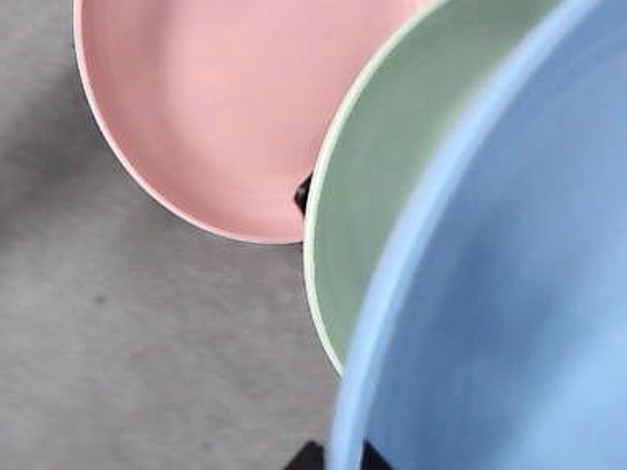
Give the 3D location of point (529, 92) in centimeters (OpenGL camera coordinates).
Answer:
(3.6, 2.4, -12.4)

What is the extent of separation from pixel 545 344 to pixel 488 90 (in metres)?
0.053

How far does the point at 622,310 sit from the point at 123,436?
0.322 meters

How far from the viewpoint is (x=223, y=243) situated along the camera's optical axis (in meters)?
0.434

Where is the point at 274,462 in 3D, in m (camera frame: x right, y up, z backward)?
(-0.021, -0.119, -0.379)

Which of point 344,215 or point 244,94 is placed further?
point 244,94

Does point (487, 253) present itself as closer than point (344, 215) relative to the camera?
Yes

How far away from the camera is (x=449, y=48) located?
0.948 feet

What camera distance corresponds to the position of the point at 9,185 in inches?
18.74

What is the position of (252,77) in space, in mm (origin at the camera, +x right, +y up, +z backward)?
(-31, 80, -385)

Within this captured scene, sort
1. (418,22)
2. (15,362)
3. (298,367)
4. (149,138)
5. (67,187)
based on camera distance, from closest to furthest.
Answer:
(418,22) < (149,138) < (298,367) < (15,362) < (67,187)

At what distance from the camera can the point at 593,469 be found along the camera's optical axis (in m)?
0.145

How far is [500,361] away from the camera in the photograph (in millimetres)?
136

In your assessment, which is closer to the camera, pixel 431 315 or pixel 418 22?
pixel 431 315

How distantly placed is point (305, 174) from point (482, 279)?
0.886 feet

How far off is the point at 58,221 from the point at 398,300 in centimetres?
39.4

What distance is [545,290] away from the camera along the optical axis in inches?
5.42

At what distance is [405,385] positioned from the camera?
12.8cm

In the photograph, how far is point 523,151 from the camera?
12.9 cm

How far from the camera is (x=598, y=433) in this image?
0.145 metres

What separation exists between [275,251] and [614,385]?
0.961ft

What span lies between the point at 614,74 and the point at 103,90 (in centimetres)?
26.6

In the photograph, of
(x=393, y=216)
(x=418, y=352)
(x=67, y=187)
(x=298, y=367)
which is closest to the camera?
(x=418, y=352)
